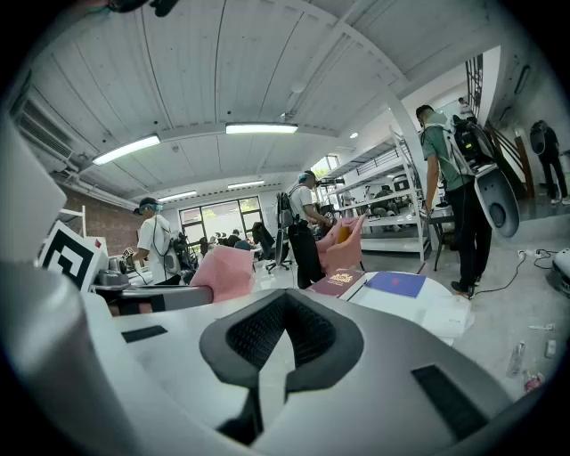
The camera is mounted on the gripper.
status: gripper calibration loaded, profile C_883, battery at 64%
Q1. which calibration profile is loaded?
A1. profile C_883

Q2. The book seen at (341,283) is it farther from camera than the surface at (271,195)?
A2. No

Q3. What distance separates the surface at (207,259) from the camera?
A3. 0.17 m

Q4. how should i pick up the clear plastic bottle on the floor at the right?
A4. grip it gently around its middle so the thin plastic doesn't get crushed.

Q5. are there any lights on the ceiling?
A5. yes, there are long bright lights up on the ceiling.

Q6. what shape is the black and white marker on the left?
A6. it's a square, seen at a tilt.

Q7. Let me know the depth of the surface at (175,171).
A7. 2.68 m

